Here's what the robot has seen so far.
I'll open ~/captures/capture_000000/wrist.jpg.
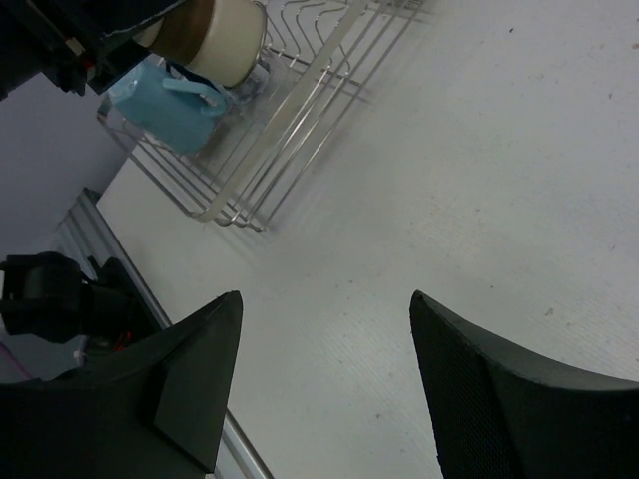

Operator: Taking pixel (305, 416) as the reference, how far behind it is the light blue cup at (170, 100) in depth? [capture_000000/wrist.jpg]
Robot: 0.098 m
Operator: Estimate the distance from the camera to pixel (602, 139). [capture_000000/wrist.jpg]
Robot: 0.306 m
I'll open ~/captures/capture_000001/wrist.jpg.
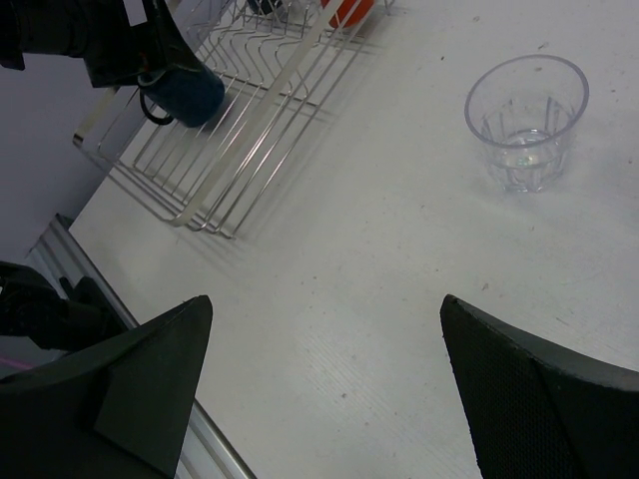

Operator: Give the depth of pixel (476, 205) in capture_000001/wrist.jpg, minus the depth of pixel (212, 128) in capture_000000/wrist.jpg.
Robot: -0.156 m
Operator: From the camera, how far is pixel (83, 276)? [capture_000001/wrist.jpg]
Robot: 0.587 m
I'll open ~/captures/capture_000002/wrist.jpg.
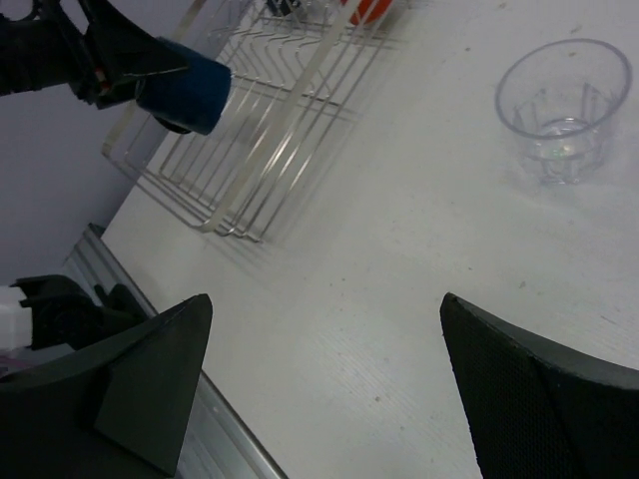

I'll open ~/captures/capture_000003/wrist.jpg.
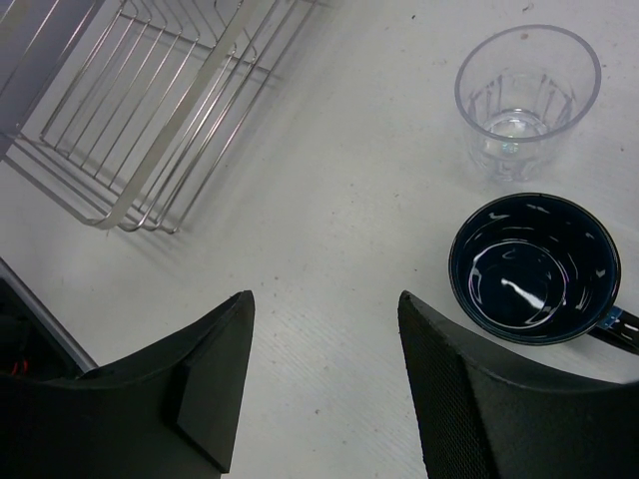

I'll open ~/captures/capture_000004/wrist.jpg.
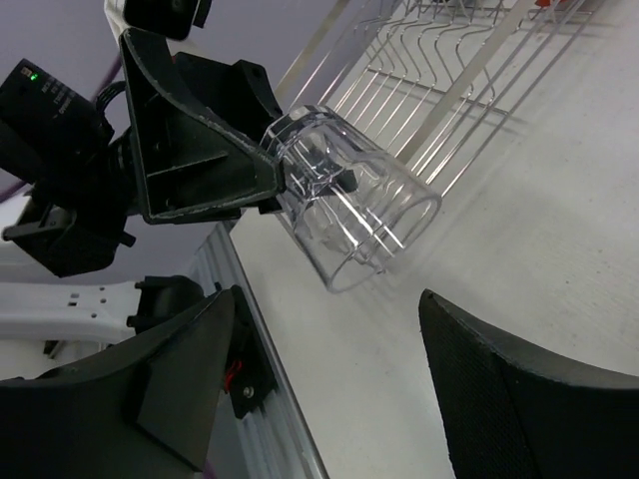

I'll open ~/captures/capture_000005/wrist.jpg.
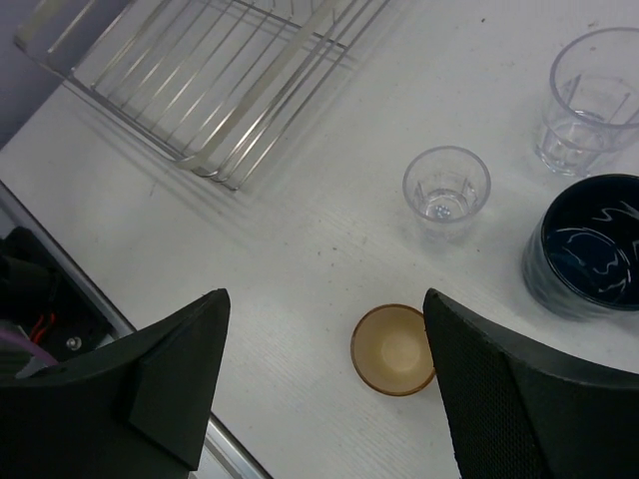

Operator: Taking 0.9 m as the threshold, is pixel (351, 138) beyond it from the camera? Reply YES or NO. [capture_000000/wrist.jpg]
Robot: NO
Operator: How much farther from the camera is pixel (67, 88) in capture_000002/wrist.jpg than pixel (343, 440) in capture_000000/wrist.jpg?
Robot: 0.274 m
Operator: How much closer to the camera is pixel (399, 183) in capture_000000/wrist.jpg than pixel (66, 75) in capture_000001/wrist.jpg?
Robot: 0.233 m
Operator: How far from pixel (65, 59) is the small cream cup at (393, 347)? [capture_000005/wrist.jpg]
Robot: 0.613 m
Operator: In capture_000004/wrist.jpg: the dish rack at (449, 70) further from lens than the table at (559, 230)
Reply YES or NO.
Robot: YES
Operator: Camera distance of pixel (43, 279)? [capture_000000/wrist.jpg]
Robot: 0.411 m
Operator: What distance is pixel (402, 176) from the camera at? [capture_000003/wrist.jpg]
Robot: 0.347 m
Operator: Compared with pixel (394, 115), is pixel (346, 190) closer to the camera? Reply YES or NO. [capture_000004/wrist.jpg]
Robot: YES
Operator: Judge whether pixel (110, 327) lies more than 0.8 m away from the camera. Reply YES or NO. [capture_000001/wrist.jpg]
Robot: NO
